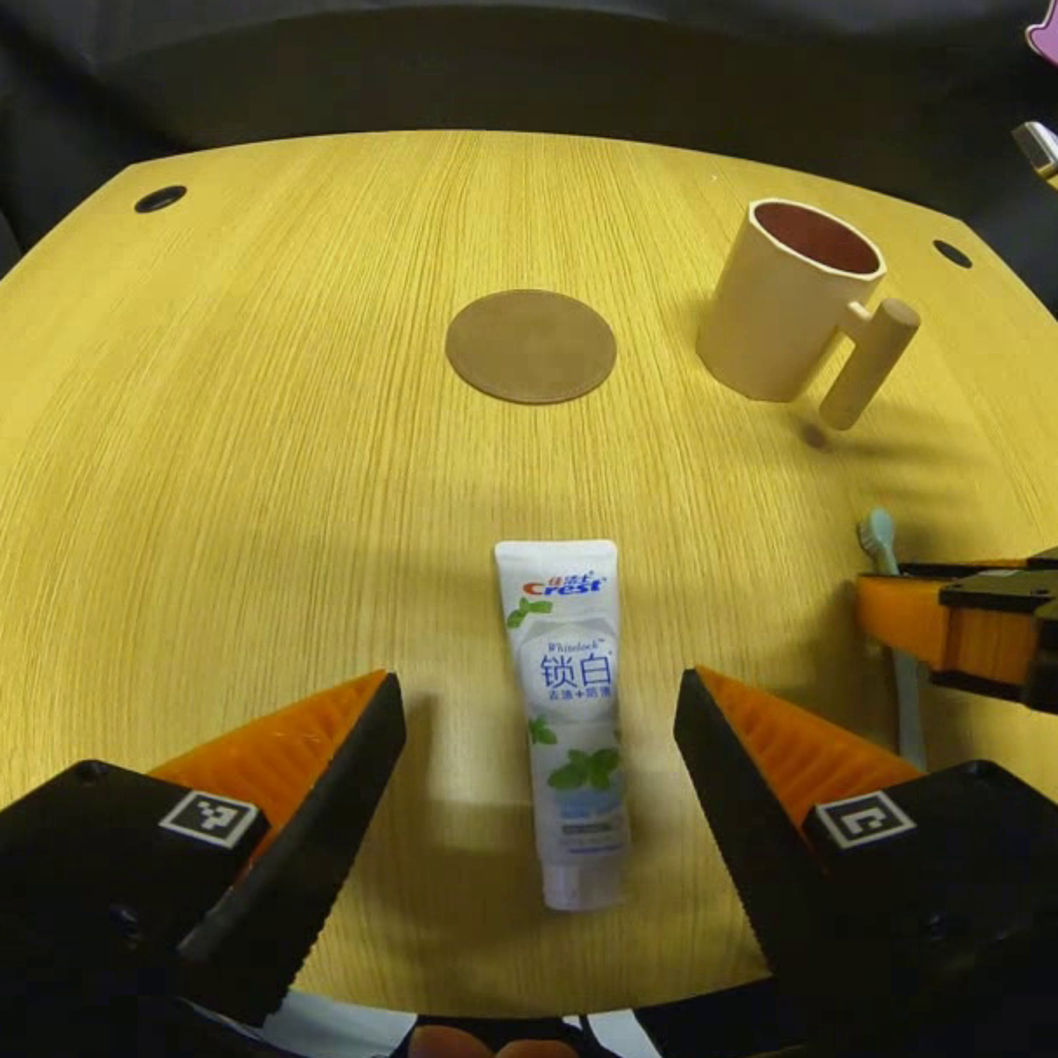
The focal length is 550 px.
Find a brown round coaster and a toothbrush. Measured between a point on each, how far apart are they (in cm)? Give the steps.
Brown round coaster: at (529, 335), depth ≈ 26.5 cm
Toothbrush: at (877, 532), depth ≈ 21.2 cm
Gap across the image ≈ 18.8 cm
Depth gap = 26.5 − 21.2 = 5.3 cm
Distance = √(gap across the image² + depth gap²) = √(18.8² + 5.3²) = 19.5 cm
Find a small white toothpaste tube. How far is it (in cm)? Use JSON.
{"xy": [560, 576], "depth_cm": 18.1}
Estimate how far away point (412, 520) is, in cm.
20.1
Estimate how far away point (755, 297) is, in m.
0.222
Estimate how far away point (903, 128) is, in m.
0.410
